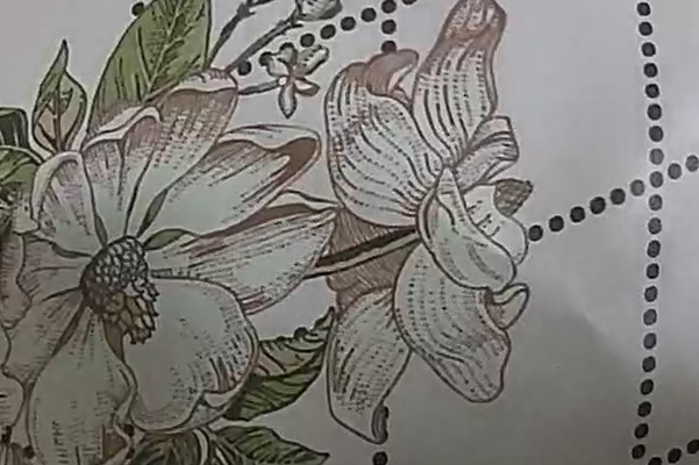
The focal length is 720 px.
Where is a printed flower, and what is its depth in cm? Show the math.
Position in the image: (419, 157)
Edges: (345, 214), (512, 214)
Apparent size = 512 - 345 = 167 px
True size ≈ 3.5 cm
Depth = focal length * true size / apparent size = 720 * 3.5 / 167 = 15.1 cm
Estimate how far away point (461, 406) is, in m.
0.15
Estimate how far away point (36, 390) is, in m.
0.16
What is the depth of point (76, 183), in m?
0.16
